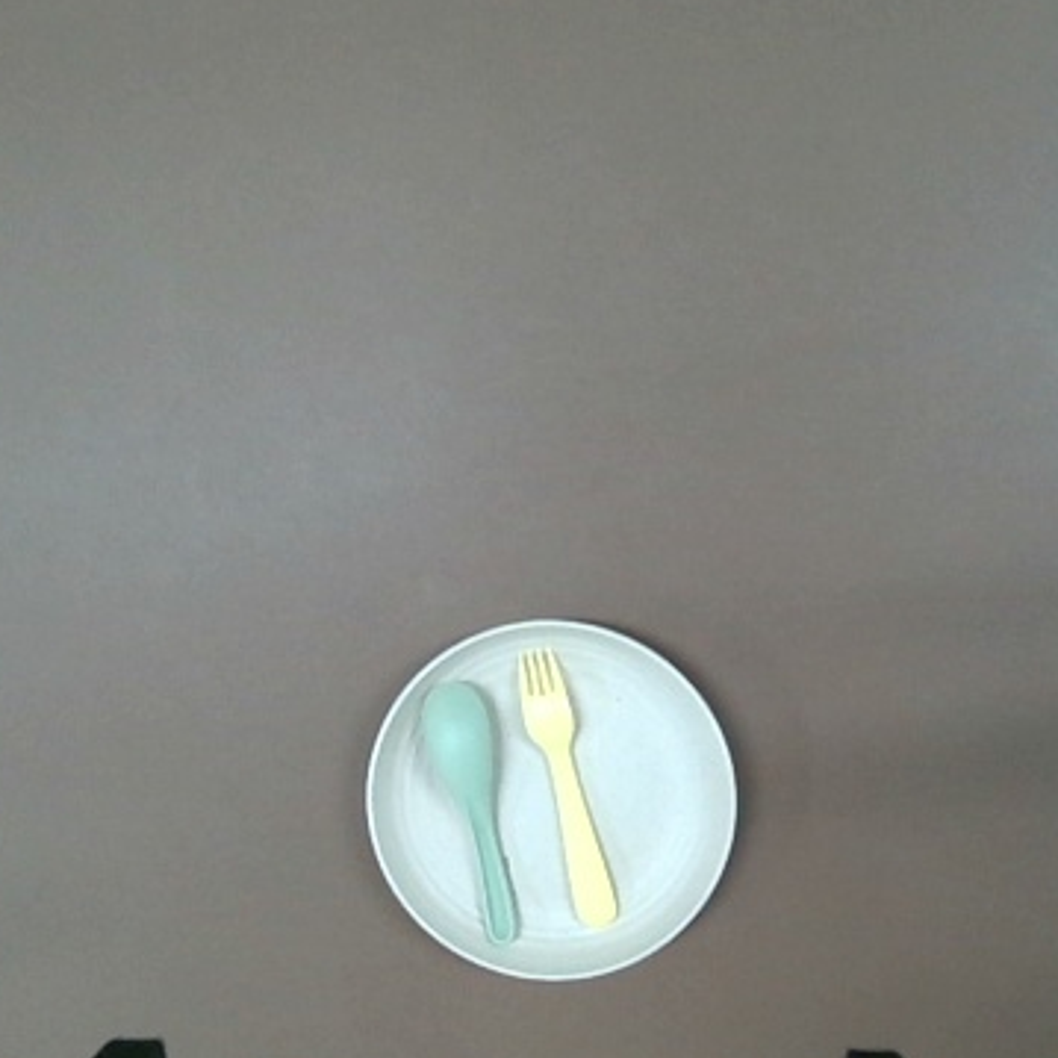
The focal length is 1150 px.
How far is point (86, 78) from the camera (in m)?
0.589
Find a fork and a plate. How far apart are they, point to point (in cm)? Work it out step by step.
Fork: at (546, 694), depth ≈ 62.1 cm
Plate: at (649, 744), depth ≈ 63.0 cm
Gap across the image ≈ 6.3 cm
Depth gap = 63.0 - 62.1 = 0.9 cm
Distance = √(gap across the image² + depth gap²) = √(6.3² + 0.9²) = 6.4 cm
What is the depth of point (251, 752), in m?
0.642
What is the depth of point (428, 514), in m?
0.618
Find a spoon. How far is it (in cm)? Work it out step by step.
Location: (461, 744)
Edge pixels: (449, 682), (493, 940)
Size in pixels = √((493 - 449)² + (940 - 682)²) = 262 px
Real size ≈ 14.9 cm
Distance from the camera = focal length · real size / size in pixels = 1150 · 14.9 / 262 = 65.4 cm
